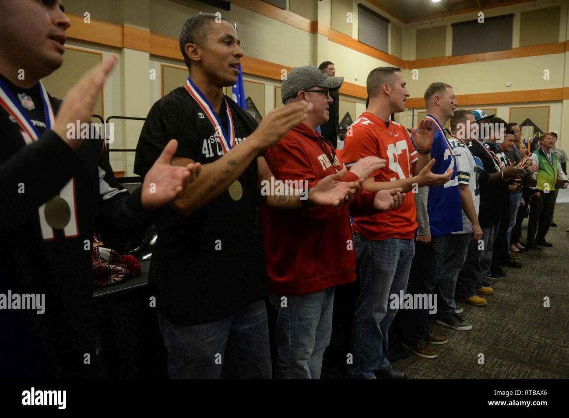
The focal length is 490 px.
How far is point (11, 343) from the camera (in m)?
1.295
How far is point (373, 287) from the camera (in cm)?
255.9
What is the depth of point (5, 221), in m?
1.167
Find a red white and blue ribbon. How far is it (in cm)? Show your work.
Pixel: (214, 116)
Endpoints: (187, 77), (234, 145)
Span in pixels = √((234 − 187)² + (145 − 77)²) = 83 px
Physical span ≈ 29.0 cm
Depth = focal length × physical span / span in pixels = 490 × 29.0 / 83 = 171.2 cm
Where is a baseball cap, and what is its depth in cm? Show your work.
Pixel: (307, 81)
Endpoints: (280, 86), (342, 77)
Span in pixels = √((342 − 280)² + (86 − 77)²) = 63 px
Physical span ≈ 28.0 cm
Depth = focal length × physical span / span in pixels = 490 × 28.0 / 63 = 217.8 cm
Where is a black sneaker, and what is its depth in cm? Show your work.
Pixel: (454, 322)
Endpoints: (437, 318), (472, 327)
Span in pixels = √((472 − 437)² + (327 − 318)²) = 36 px
Physical span ≈ 25.8 cm
Depth = focal length × physical span / span in pixels = 490 × 25.8 / 36 = 351.2 cm
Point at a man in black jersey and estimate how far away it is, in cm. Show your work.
Pixel: (216, 210)
Endpoints: (214, 16), (216, 374)
Span in pixels = √((216 − 214)² + (374 − 16)²) = 358 px
Physical span ≈ 121.3 cm
Depth = focal length × physical span / span in pixels = 490 × 121.3 / 358 = 166.0 cm
